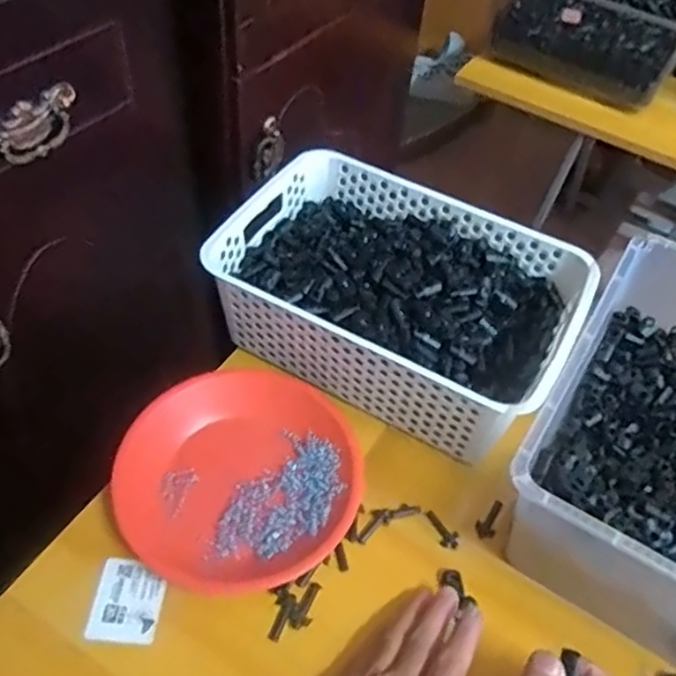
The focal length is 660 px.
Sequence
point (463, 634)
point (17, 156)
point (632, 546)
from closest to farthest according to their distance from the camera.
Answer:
point (632, 546), point (463, 634), point (17, 156)

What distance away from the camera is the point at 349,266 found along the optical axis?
612 mm

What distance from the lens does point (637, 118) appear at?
38.83 inches

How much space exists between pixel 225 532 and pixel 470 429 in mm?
209

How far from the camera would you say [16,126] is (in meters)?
0.48

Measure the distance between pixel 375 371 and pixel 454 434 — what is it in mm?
86

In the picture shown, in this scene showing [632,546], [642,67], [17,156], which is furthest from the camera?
[642,67]

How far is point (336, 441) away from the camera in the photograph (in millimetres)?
571

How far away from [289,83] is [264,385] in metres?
0.34

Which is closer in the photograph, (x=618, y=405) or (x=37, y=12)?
(x=37, y=12)

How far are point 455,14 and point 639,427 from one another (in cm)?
147.8

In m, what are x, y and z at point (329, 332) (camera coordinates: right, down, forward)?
(-0.007, -0.005, 0.539)

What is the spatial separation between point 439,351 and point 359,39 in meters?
0.43

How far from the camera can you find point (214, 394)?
577mm

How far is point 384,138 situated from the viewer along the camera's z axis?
94.7 centimetres

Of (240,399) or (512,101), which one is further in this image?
(512,101)

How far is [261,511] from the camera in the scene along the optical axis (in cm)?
53.2

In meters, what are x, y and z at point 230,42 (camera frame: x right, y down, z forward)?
(-0.098, -0.271, 0.610)

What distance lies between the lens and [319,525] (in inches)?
20.42

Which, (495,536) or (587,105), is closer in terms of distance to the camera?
(495,536)

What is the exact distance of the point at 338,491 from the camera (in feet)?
1.76

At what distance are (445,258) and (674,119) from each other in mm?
587

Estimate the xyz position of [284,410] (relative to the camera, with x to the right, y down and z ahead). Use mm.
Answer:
(-47, 63, 580)
